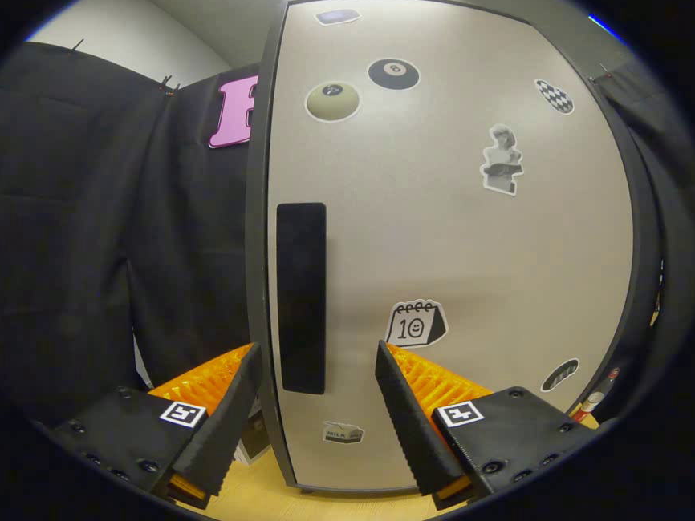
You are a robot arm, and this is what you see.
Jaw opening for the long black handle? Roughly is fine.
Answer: Somewhere near 3 centimeters.
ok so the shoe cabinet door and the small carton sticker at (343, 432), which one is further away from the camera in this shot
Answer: The small carton sticker, by depth.
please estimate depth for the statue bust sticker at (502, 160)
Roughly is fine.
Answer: Maybe 15 centimeters.
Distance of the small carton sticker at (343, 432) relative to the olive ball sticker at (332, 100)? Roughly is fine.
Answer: 34 centimeters
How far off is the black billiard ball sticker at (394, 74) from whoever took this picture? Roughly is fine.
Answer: About 17 centimeters.
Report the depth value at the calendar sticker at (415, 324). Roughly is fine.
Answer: The camera is 17 centimeters from the calendar sticker at (415, 324).
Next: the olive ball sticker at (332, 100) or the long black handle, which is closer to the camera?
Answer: The long black handle, I think.
